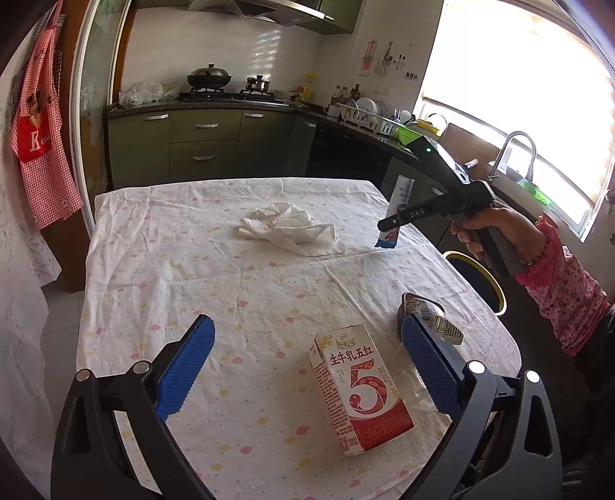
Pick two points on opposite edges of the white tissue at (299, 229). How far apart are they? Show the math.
Physical size ≈ 15.4 cm
Edges: (253, 215), (344, 244)
Size in pixels = √((344 − 253)² + (244 − 215)²) = 96 px
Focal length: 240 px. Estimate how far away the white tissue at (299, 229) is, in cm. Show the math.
Depth = focal length × physical size ÷ size in pixels = 240 × 15.4 ÷ 96 = 38.5 cm
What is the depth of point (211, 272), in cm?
26.8
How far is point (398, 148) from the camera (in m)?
0.986
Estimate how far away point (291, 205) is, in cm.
40.1
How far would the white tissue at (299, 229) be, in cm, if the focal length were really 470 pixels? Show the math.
Depth = focal length × physical size ÷ size in pixels = 470 × 15.4 ÷ 96 = 75.4 cm
